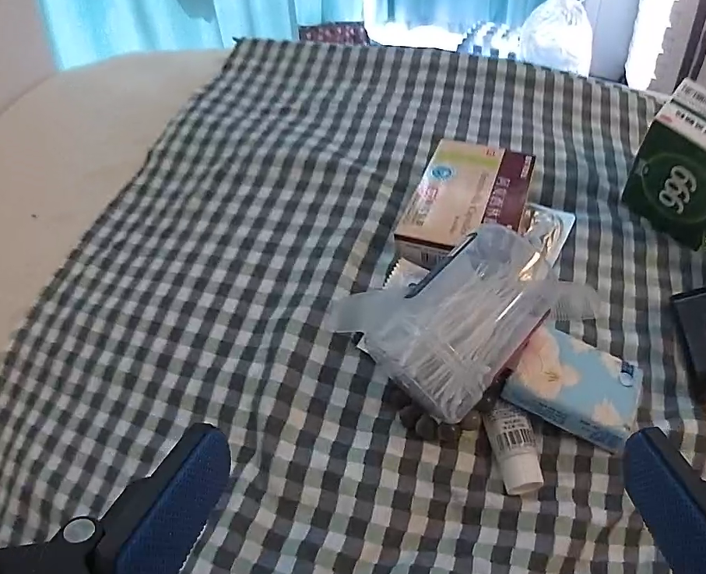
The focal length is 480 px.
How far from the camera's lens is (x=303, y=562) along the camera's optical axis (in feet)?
0.672

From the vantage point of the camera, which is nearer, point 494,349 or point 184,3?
point 494,349

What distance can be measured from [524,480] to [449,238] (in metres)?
0.145

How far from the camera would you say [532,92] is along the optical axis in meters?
0.399

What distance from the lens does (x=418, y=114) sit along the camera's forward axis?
1.328ft

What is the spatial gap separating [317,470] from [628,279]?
236mm

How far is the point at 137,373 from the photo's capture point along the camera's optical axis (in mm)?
287

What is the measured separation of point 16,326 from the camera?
314 millimetres

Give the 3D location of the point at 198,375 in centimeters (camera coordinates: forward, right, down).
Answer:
(28.3, -9.6, 5.4)

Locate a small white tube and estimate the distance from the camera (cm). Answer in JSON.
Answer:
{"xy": [514, 449], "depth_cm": 22.3}

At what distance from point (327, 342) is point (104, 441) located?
0.155 metres

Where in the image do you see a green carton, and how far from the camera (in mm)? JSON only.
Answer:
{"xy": [689, 169], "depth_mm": 258}

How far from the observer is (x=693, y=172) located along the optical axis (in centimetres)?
25.6

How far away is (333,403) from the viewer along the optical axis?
26.2 cm

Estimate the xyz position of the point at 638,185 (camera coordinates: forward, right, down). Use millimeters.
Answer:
(306, 210, -77)

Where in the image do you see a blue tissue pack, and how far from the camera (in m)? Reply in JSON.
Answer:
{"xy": [572, 383], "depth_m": 0.227}

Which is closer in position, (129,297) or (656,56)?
(129,297)

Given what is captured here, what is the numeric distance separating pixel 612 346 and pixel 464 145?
0.177 metres

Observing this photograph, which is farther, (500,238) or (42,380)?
(42,380)

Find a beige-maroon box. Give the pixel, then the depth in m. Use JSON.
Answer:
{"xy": [467, 200], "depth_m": 0.298}

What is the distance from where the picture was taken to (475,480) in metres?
0.226
